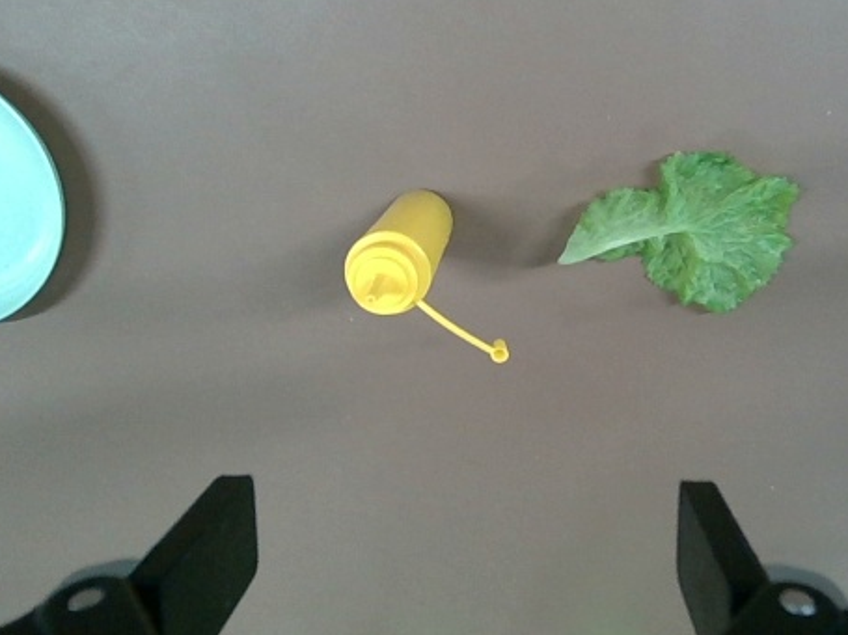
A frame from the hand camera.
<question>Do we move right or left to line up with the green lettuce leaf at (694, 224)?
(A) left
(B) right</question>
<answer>(B)</answer>
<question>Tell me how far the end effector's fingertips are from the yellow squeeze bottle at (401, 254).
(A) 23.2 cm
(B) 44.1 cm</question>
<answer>(A)</answer>
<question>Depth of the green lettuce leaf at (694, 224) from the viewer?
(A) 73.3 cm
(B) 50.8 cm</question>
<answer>(B)</answer>
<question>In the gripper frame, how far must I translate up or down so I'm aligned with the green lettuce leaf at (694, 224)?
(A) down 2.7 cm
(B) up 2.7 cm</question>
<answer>(B)</answer>
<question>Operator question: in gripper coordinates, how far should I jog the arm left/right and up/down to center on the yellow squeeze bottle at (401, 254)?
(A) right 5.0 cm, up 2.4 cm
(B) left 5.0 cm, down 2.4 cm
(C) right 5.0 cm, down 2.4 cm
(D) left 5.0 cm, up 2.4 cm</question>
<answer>(D)</answer>
